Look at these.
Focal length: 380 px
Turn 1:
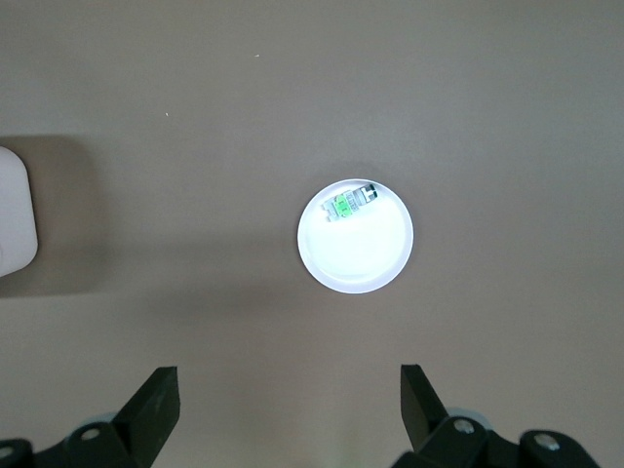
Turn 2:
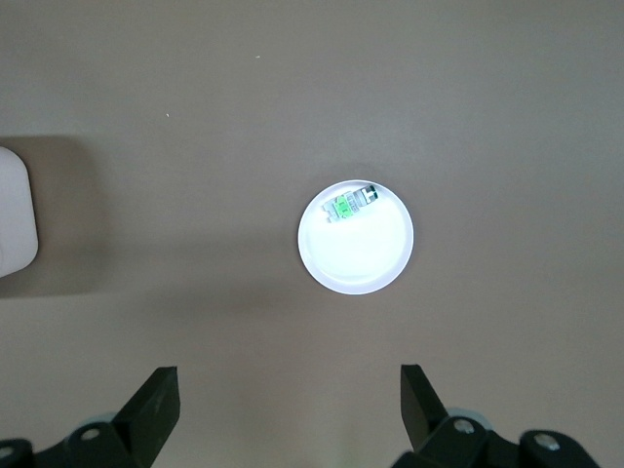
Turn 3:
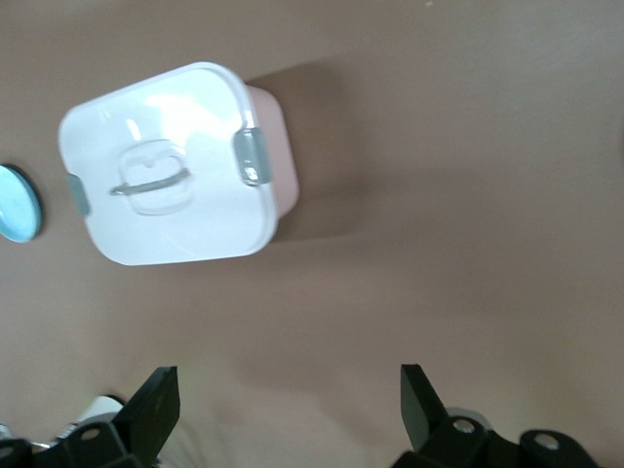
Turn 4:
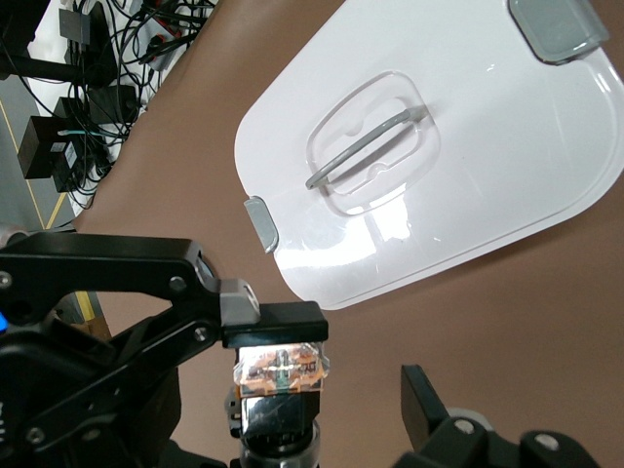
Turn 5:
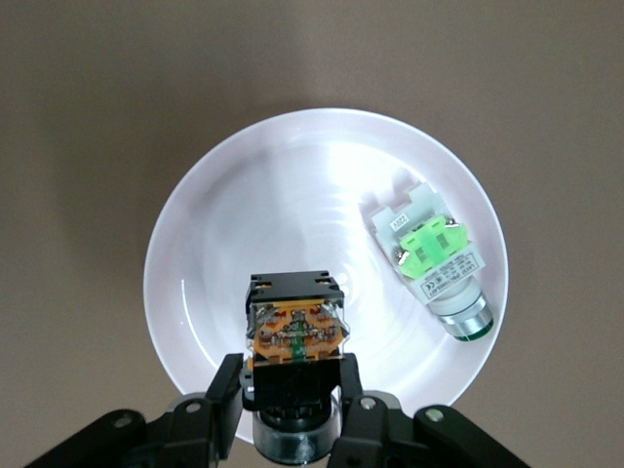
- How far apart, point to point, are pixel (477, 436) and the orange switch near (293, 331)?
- 6.4 cm.
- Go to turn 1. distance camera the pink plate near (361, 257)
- 61.9 cm.
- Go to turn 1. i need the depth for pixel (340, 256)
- 61.9 cm.
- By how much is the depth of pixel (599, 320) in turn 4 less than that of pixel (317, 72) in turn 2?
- 21.5 cm.
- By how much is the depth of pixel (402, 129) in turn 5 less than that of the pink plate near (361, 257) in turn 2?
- 44.4 cm.
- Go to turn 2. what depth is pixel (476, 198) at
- 61.3 cm.
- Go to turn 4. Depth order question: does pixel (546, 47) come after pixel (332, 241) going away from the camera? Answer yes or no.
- No.
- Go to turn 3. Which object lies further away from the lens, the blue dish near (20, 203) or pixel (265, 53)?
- The blue dish near (20, 203).
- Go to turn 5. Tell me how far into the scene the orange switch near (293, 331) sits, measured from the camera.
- 13.3 cm.
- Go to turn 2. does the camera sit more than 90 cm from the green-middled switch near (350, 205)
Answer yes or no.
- No.
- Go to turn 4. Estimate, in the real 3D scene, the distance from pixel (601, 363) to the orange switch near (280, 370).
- 35.5 cm.
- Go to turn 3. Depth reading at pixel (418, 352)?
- 60.4 cm.
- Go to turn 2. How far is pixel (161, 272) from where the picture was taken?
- 62.0 cm.
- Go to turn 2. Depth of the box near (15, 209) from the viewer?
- 55.1 cm.
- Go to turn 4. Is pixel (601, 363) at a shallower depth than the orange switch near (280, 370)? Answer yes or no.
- No.
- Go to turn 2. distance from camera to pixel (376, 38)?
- 57.8 cm.
